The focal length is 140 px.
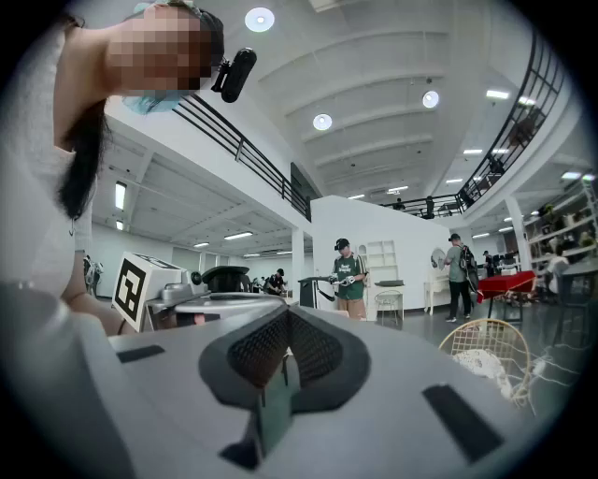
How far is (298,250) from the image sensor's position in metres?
3.443

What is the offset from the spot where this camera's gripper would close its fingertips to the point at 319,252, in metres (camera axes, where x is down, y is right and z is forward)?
(0.306, 0.757, 3.727)

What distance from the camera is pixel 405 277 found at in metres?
2.700

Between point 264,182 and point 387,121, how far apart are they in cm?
448.8

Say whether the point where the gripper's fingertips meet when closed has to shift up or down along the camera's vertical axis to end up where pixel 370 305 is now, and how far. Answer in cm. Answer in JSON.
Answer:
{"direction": "down", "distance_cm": 135.5}

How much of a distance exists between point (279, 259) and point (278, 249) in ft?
1.346

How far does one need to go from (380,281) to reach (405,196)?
5.099 m

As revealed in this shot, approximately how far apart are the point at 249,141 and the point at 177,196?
1779 millimetres

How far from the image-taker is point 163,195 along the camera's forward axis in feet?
7.075

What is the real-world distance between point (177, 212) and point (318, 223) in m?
3.757

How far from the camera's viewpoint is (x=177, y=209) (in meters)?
2.720

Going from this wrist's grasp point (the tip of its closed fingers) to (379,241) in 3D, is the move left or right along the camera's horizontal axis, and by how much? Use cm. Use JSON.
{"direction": "right", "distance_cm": 217.9}

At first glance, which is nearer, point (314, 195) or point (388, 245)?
point (388, 245)

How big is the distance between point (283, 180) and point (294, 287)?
2.664 metres

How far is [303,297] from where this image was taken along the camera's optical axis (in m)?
2.728

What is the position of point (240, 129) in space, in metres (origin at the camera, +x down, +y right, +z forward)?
(-2.230, -1.040, 2.365)

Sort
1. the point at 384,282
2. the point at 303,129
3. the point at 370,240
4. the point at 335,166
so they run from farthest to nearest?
the point at 335,166 → the point at 303,129 → the point at 370,240 → the point at 384,282

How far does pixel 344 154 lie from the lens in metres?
4.682

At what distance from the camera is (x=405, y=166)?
4.500 meters

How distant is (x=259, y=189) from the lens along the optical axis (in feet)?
8.056

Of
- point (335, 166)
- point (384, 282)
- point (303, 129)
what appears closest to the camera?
point (384, 282)

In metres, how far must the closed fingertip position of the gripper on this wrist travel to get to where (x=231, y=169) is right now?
2.309

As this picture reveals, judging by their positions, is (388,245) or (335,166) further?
(335,166)

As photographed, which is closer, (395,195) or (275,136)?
(275,136)

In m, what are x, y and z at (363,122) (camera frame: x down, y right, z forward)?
(-3.774, 2.327, 3.495)

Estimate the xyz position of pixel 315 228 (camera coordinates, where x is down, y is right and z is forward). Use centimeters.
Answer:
(-30.2, 68.5, 407.1)

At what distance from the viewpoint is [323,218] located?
4.026m
